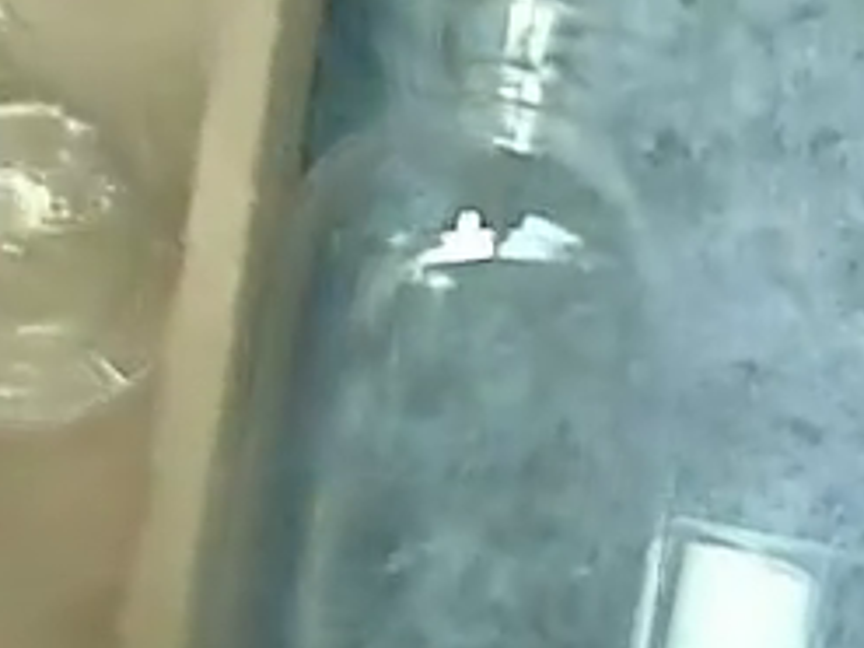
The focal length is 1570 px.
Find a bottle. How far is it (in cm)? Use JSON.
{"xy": [466, 492], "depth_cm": 17.3}
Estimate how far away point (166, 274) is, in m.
0.172
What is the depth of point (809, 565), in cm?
17.4
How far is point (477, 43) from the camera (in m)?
0.174
